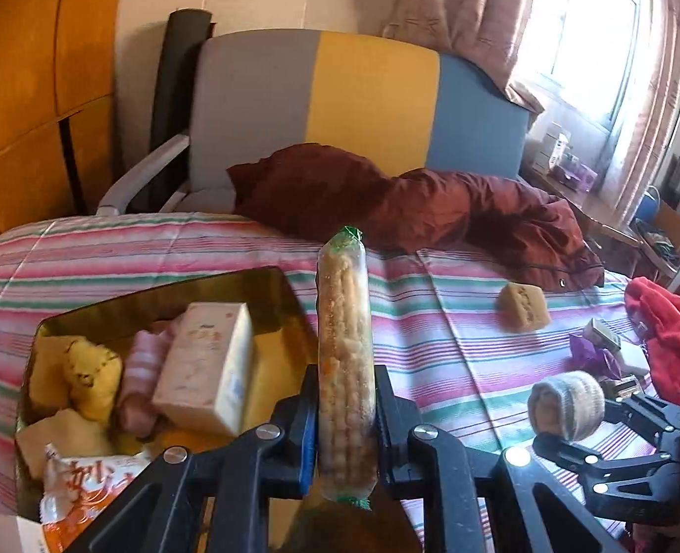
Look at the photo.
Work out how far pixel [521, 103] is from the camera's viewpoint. Pixel [521, 103] sits about 782 millimeters away.
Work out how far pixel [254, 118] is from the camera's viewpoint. Pixel [254, 118] sits about 801 millimeters away.
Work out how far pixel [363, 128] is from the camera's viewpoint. Pixel [363, 128] sits about 833 millimeters away.
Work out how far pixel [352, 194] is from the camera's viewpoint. Pixel [352, 194] sits about 368 millimeters away.
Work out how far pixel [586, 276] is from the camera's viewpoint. Pixel [586, 276] sits about 430 millimeters away.
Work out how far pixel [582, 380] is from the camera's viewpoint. Pixel [582, 380] sits about 156 millimeters away.
